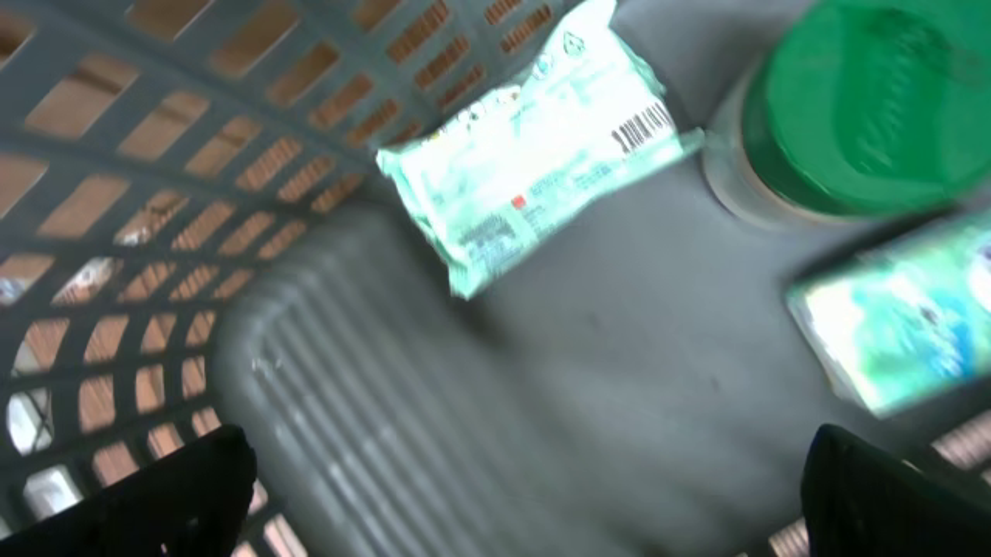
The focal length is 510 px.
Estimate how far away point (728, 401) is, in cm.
22.3
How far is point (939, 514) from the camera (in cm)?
6.2
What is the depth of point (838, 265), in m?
0.205
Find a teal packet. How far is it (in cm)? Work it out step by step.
Location: (908, 316)
Opposite edges: (884, 247), (946, 390)
Apparent size = sqrt((946 - 884)^2 + (390 - 247)^2) = 156 px
True size: about 5.6 cm
Distance = focal length * true size / apparent size = 510 * 5.6 / 156 = 18.3 cm
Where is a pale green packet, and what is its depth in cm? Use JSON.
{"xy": [533, 147], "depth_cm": 21.1}
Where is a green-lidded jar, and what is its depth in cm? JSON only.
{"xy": [867, 101], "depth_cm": 13.6}
